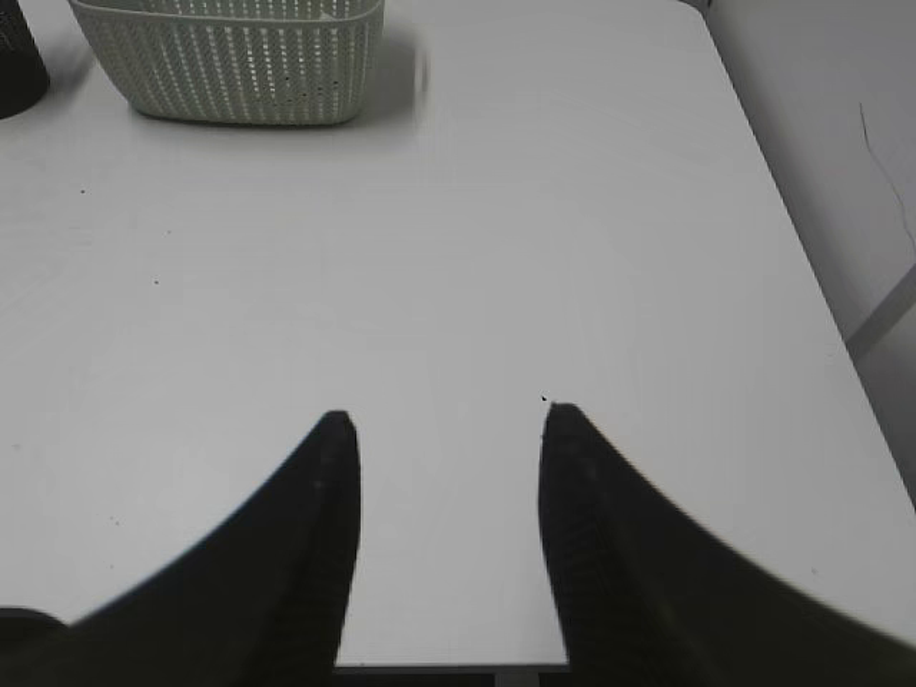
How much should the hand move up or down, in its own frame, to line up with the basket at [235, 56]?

up: 3.8 centimeters

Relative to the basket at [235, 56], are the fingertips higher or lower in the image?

lower

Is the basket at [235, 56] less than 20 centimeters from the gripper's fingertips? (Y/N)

N

